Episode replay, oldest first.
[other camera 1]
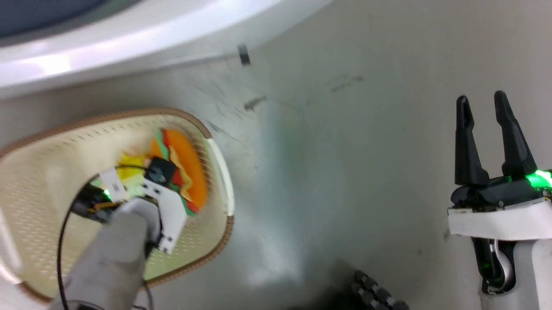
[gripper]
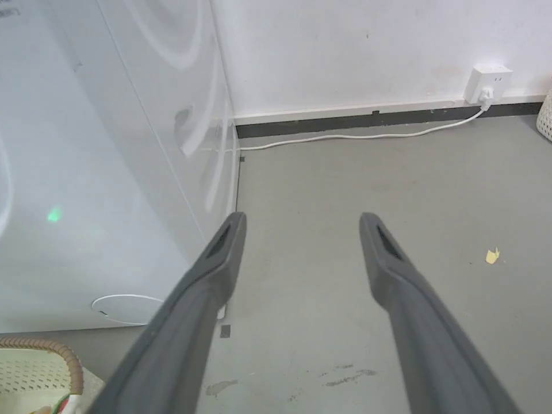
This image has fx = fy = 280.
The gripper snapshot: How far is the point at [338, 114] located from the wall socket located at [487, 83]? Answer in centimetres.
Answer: 40.1
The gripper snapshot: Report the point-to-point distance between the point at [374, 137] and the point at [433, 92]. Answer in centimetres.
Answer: 19.7
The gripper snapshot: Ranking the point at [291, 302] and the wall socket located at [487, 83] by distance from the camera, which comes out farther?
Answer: wall socket located at [487, 83]
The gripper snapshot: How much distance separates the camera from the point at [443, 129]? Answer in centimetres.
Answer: 76.2
